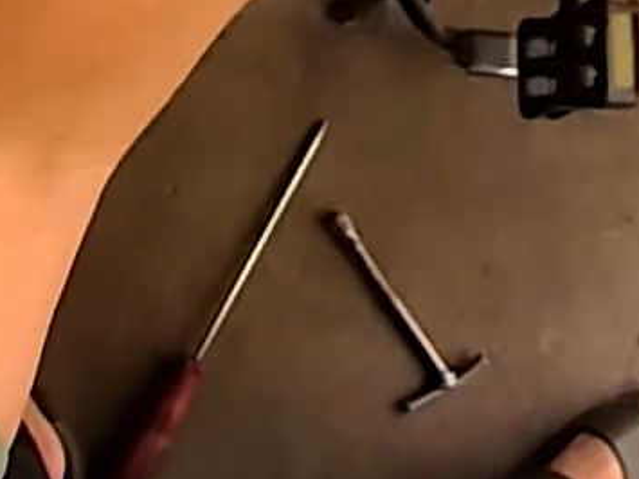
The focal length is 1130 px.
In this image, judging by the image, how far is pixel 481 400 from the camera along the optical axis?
87.8 cm

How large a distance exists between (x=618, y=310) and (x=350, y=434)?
0.23 metres

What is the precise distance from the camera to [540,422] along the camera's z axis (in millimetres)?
885

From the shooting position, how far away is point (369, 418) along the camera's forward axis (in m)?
0.87

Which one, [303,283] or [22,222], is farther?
[303,283]

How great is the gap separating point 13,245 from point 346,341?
0.66 meters

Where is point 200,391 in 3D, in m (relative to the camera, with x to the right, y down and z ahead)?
(-0.088, 0.112, 0.836)

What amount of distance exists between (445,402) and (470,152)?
0.634ft

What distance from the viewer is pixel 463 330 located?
0.88 metres

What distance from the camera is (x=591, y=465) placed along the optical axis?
33.06 inches

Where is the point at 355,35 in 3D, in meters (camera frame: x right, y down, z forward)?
(0.027, -0.155, 0.858)

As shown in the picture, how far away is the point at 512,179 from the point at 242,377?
10.16 inches

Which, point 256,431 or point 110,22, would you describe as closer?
point 110,22

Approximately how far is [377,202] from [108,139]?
646mm

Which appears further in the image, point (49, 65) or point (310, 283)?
point (310, 283)

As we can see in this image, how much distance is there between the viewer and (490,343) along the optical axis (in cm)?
87.9

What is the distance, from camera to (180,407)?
0.83 m

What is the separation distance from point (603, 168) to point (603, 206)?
29 mm

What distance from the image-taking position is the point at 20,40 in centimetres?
18.9

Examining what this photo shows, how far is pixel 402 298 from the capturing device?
2.856ft

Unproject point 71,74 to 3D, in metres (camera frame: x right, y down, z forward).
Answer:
(-0.045, -0.030, 0.203)
